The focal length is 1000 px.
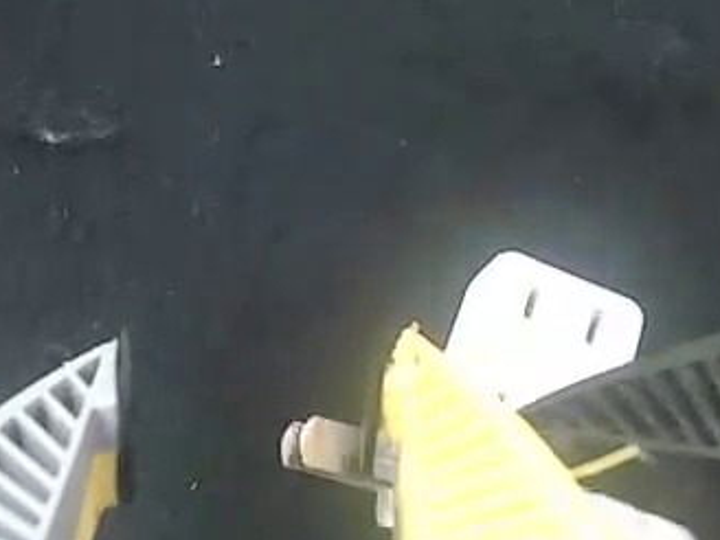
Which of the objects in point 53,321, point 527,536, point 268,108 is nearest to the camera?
point 527,536

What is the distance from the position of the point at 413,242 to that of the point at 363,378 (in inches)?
1.24

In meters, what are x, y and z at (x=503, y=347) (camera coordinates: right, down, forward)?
(0.025, 0.014, 0.181)

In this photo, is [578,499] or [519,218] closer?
[578,499]

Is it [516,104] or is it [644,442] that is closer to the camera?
[644,442]

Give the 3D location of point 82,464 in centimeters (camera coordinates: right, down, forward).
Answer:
(-2.9, 2.0, 10.2)

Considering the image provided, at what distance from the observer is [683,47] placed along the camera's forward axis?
0.784 ft

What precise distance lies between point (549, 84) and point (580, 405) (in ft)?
0.34

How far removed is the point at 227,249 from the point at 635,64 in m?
0.10

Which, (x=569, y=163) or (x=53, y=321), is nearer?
(x=53, y=321)

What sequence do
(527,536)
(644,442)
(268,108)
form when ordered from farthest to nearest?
(268,108) > (644,442) > (527,536)

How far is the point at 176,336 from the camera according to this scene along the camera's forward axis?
0.622 feet

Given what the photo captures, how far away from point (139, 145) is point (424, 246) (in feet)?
0.20

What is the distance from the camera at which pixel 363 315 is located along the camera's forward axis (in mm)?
199

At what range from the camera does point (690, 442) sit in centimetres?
13.0

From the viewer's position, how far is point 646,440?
13.4cm

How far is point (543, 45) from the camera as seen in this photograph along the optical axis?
0.763ft

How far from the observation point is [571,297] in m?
0.19

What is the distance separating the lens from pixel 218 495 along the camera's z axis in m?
0.18

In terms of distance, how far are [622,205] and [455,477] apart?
5.31 inches

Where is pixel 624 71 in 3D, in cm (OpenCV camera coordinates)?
(5.9, -4.5, 23.4)

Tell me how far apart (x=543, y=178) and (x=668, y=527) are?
0.317ft

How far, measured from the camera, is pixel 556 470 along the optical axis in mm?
99
